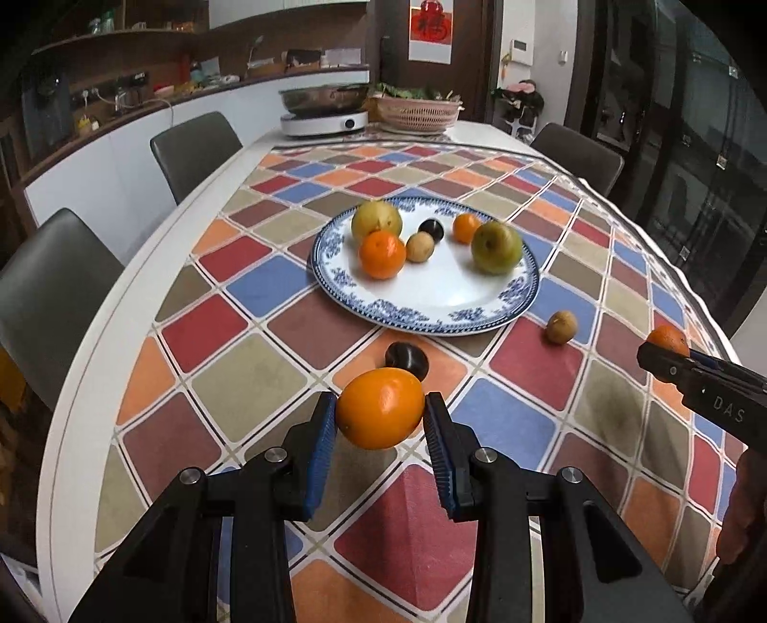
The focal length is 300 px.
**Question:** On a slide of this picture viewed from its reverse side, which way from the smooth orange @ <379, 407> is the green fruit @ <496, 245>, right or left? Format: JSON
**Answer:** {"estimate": "left"}

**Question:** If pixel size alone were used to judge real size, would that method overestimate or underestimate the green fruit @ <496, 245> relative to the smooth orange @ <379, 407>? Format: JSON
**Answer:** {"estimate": "underestimate"}

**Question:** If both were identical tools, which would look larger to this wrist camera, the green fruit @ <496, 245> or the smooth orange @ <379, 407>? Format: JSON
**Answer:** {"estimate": "the smooth orange"}

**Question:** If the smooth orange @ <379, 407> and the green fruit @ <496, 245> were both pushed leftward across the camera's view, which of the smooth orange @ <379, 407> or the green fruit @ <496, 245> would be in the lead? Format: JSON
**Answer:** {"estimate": "the smooth orange"}

